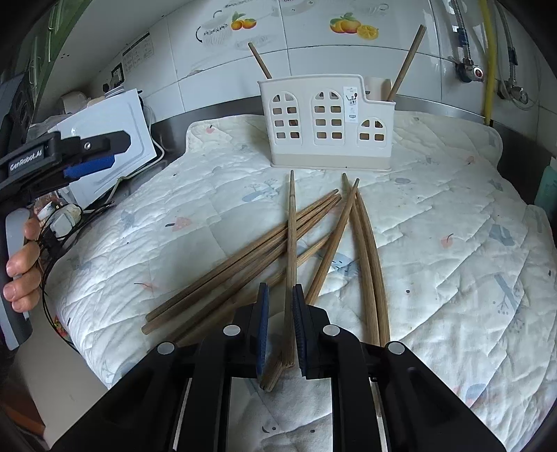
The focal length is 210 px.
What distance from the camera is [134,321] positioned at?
14.2cm

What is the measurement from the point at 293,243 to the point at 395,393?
0.476 ft

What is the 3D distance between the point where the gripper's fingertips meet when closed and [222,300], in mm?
50

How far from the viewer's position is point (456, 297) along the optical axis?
0.378 feet

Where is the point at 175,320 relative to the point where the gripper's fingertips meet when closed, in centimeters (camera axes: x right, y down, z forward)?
(-7.9, 2.7, 1.3)

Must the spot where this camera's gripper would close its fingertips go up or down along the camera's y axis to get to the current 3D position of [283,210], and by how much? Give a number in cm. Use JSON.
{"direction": "up", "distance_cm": 6.6}

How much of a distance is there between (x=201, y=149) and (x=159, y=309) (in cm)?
46.4

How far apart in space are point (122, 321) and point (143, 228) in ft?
0.479

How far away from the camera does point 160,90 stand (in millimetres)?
475

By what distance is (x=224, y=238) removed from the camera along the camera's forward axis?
0.688 feet

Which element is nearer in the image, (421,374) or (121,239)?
(421,374)

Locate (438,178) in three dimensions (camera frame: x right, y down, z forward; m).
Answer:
(0.247, -0.090, 0.253)

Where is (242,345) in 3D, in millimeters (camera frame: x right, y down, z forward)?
(-13, 41, 74)

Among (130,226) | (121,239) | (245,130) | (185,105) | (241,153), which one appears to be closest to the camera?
(121,239)

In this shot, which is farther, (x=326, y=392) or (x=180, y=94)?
(x=180, y=94)

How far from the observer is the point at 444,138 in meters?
0.302

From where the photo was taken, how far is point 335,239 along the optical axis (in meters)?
0.178

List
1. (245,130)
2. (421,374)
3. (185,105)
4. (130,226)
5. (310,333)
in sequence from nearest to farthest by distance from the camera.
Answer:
(421,374) → (310,333) → (130,226) → (245,130) → (185,105)

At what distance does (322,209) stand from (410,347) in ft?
0.513

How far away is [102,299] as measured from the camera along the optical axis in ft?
0.532

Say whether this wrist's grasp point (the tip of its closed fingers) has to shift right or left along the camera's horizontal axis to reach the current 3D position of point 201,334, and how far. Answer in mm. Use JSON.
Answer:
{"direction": "left", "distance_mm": 54}

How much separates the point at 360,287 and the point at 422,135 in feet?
1.221

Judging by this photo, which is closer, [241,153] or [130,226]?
[130,226]

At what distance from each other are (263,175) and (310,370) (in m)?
0.282

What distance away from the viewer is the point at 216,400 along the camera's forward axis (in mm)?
46

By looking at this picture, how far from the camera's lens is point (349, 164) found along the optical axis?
290mm

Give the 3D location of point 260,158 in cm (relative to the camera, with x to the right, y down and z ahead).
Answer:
(-3.2, -14.4, 37.3)
